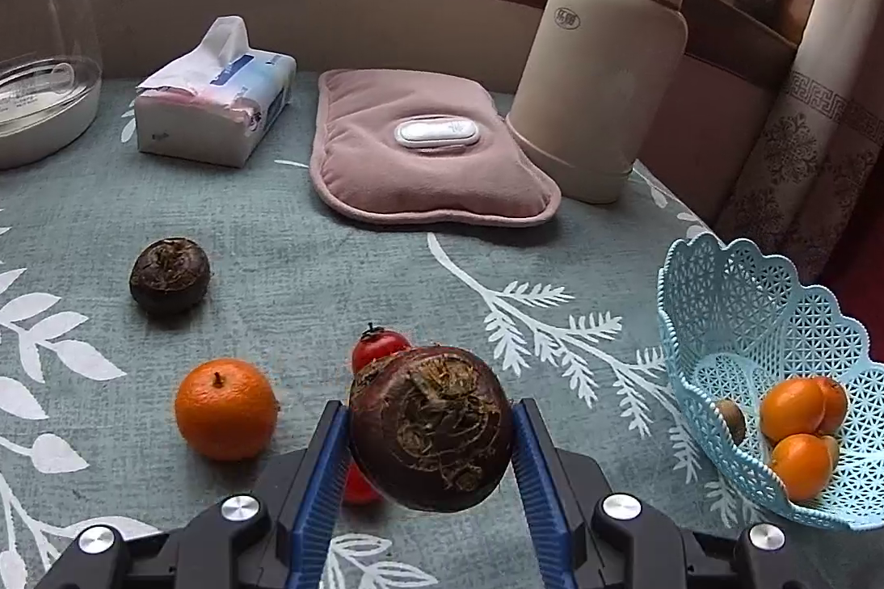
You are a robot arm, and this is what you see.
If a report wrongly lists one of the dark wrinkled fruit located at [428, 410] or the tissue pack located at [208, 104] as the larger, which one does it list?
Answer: the dark wrinkled fruit
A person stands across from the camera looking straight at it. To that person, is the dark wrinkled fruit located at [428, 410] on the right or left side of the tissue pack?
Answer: left
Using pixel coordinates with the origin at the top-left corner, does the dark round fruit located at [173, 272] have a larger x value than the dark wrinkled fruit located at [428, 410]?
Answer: no
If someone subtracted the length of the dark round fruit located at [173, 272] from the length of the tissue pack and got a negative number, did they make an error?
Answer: yes
